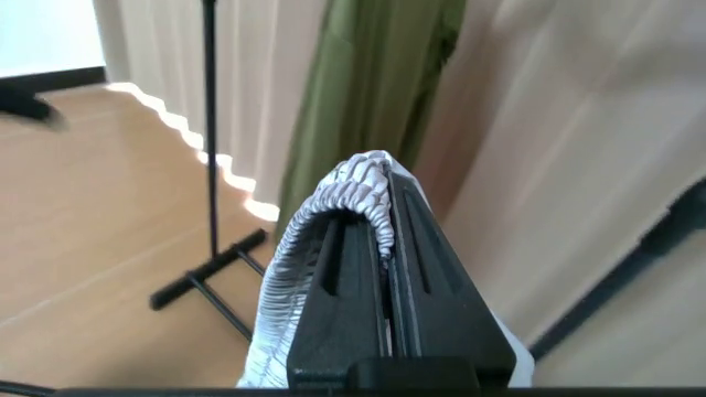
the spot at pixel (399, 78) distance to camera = 49 cm
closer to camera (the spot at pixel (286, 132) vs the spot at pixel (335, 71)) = The spot at pixel (335, 71)
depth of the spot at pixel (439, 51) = 52 cm
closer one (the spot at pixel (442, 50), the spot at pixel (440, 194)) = The spot at pixel (442, 50)
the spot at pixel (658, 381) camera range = 67 cm
